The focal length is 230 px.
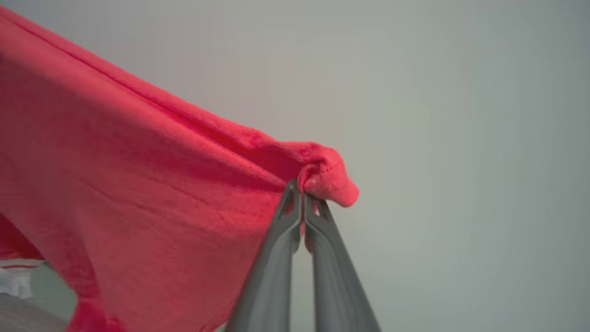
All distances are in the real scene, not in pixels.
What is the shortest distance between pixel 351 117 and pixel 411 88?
0.164ft

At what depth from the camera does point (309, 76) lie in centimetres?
18.7

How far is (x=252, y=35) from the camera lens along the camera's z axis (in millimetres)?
184

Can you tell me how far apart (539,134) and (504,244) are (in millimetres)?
106

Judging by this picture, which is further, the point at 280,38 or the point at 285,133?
the point at 285,133

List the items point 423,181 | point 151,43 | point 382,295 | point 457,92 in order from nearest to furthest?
point 457,92 → point 423,181 → point 151,43 → point 382,295

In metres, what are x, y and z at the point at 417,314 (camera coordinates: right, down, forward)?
(0.194, 0.234, 0.347)

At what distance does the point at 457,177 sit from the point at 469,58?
0.094 metres

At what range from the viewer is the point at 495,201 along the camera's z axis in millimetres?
192

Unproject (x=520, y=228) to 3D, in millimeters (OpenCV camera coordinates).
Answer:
(204, 57, 196)

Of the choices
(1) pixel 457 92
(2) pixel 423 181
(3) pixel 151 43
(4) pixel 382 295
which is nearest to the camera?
(1) pixel 457 92

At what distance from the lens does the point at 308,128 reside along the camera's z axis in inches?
8.06

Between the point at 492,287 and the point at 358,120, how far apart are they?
228 millimetres

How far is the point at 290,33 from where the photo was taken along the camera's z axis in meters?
0.177

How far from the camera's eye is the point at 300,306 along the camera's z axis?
490 mm

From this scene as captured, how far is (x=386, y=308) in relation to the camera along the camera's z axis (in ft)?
1.184

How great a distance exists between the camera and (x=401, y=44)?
16.3 centimetres

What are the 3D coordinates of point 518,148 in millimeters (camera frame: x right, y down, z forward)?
(177, -13, 172)

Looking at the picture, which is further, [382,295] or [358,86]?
[382,295]

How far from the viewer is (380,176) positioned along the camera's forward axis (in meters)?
0.207

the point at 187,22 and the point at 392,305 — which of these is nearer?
the point at 187,22

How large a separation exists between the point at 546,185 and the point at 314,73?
0.213 metres

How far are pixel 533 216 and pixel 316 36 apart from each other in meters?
0.242
